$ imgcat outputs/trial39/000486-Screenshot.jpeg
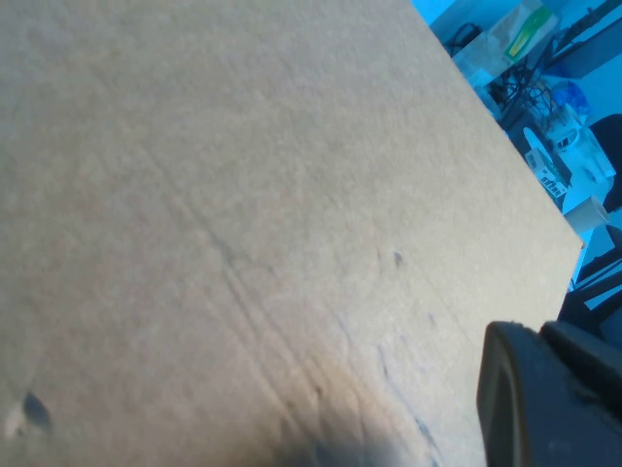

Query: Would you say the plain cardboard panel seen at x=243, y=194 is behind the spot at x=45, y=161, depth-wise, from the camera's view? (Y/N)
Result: Y
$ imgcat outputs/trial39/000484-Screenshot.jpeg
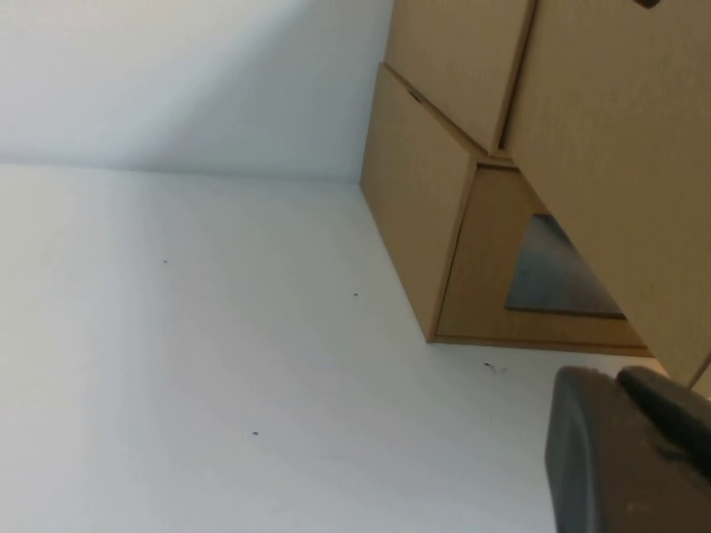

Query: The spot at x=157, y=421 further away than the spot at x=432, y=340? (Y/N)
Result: N
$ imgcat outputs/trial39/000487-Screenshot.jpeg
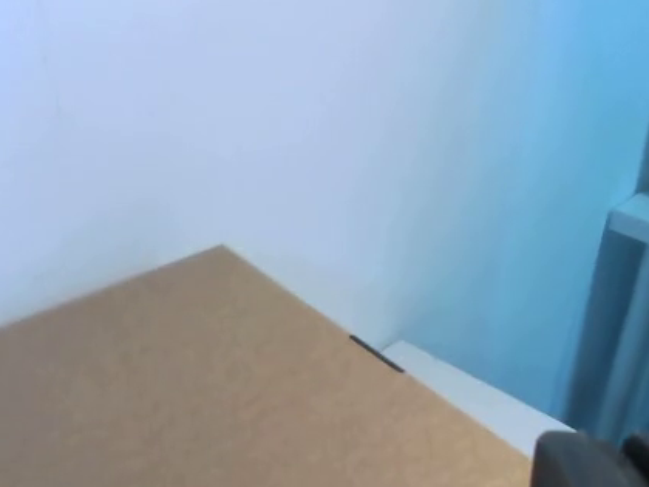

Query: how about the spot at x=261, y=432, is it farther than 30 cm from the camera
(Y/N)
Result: Y
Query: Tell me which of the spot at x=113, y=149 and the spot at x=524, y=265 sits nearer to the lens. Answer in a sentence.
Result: The spot at x=113, y=149 is closer.
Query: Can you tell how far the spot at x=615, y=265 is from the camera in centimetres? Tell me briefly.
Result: 121 cm, roughly.
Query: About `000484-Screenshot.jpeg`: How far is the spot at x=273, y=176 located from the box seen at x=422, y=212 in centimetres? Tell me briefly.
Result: ~23 cm
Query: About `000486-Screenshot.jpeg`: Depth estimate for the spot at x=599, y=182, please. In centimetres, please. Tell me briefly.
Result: Close to 212 cm.
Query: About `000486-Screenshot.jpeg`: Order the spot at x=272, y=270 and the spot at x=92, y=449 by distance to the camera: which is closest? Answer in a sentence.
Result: The spot at x=92, y=449 is nearer.
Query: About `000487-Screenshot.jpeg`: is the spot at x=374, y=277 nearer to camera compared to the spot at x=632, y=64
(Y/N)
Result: Y
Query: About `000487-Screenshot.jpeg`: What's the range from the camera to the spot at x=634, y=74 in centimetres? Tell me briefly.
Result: Around 104 cm.
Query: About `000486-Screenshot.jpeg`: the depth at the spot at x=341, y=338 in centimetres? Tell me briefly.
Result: 15 cm or so.
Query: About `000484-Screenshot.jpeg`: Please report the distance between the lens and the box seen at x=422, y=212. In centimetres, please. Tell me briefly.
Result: 49 cm.
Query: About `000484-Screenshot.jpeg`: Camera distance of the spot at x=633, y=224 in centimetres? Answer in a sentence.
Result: I'd estimate 28 cm.
